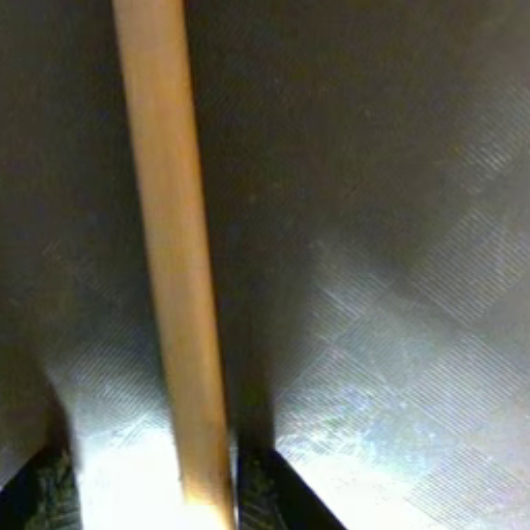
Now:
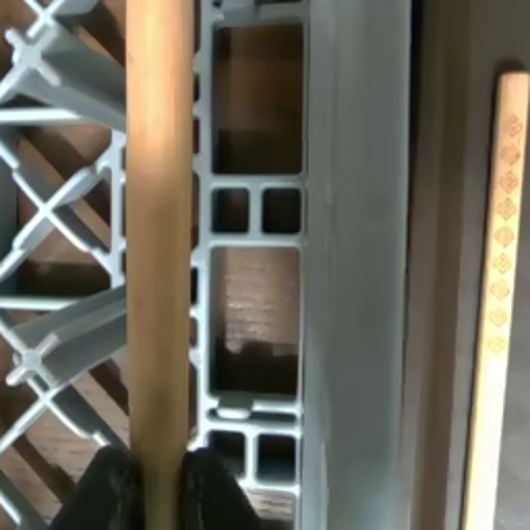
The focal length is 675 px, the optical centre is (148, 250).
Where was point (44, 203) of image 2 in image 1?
out of view
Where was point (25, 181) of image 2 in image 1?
out of view
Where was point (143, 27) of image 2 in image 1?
moved
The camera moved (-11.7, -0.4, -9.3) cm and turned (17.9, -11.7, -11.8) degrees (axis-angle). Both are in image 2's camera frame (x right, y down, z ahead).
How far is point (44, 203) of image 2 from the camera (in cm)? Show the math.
In image 1: out of view, so can't triangulate
Estimated depth: about 19.1 cm
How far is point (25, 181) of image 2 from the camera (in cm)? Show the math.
In image 1: out of view, so can't triangulate
Estimated depth: about 19.3 cm
